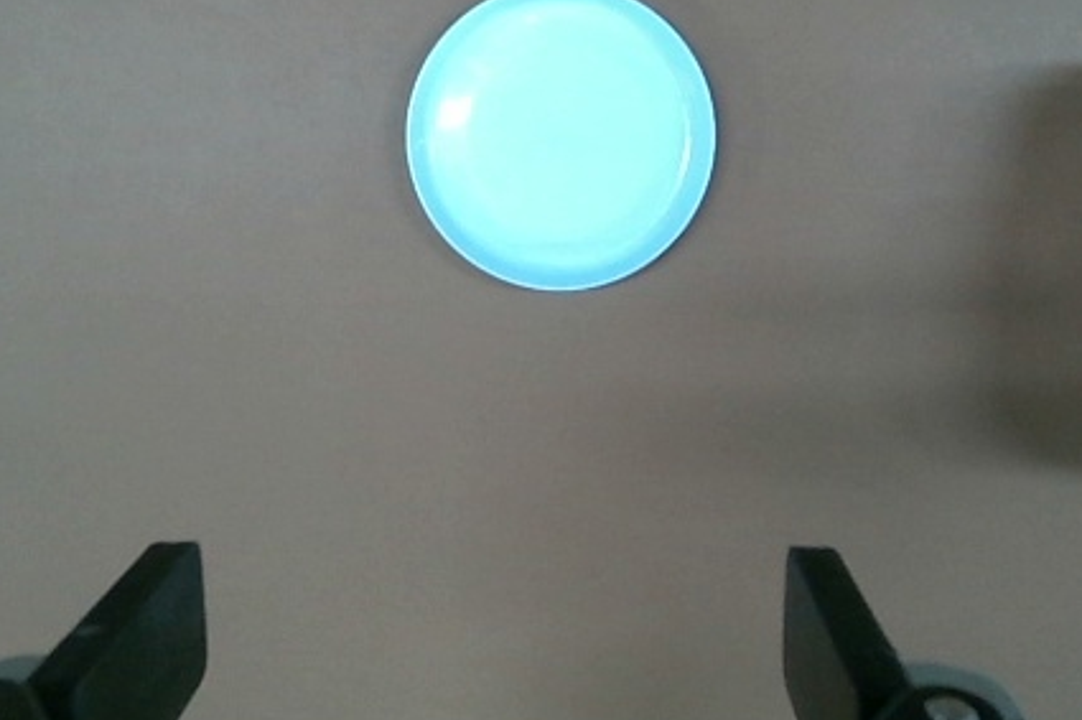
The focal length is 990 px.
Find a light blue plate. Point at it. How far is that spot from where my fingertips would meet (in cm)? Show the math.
Where the fingertips would meet: at (493, 602), depth ≈ 16.4 cm
Light blue plate: at (561, 123), depth ≈ 60.7 cm
Forward = object depth - fingertip depth = 60.7 - 16.4 = 44.3 cm
Right of the fingertips ≈ 1.4 cm
Down from the fingertips ≈ -12.8 cm
Total distance = sqrt(forward^2 + right^2 + down^2) = sqrt(44.3^2 + 1.4^2 + (-12.8)^2) = 46.1 cm
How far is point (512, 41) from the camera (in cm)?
60.2
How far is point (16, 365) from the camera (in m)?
0.62
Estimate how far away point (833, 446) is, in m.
0.62
